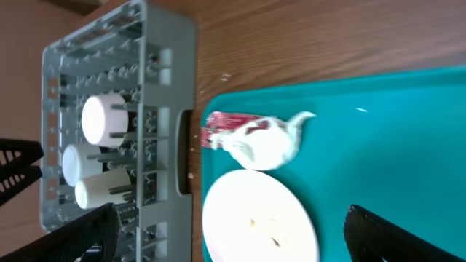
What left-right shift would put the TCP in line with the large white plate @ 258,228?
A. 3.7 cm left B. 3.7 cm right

B

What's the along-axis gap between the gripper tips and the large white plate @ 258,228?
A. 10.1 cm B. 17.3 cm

B

